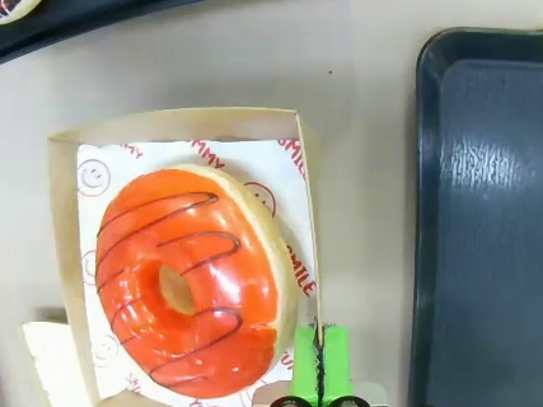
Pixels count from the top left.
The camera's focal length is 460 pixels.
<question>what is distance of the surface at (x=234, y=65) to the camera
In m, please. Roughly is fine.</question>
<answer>0.34 meters</answer>
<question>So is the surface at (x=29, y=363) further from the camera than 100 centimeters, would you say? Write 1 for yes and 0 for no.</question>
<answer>0</answer>
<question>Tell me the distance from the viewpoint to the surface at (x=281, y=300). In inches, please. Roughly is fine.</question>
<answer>6 inches</answer>
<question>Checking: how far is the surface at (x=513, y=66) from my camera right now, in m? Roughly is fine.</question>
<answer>0.29 meters</answer>
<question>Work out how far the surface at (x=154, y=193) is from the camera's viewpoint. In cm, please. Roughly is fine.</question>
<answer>17 centimeters</answer>
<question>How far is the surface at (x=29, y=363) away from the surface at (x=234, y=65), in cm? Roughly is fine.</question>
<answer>40 centimeters</answer>
